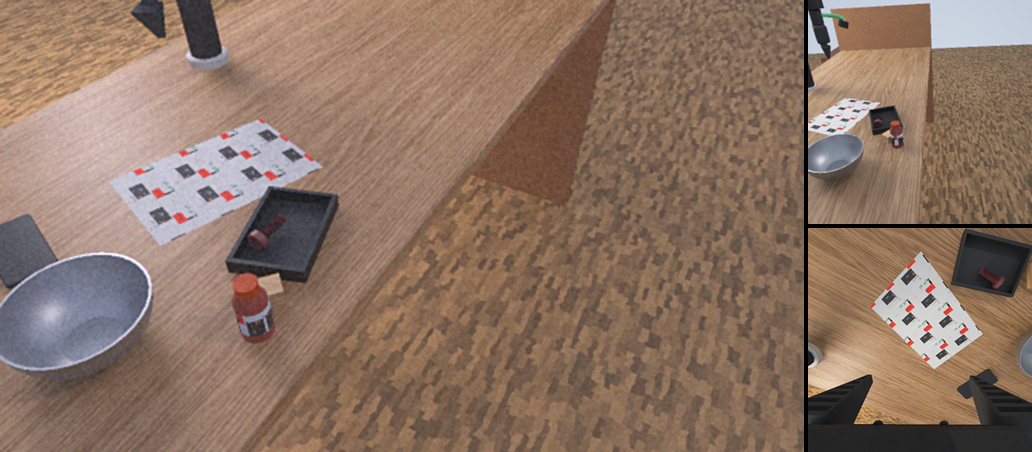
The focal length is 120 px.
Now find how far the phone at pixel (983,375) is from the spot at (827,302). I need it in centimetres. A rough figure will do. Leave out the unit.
57

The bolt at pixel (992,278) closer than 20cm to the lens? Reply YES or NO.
NO

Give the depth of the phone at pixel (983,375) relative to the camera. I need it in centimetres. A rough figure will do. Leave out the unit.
41

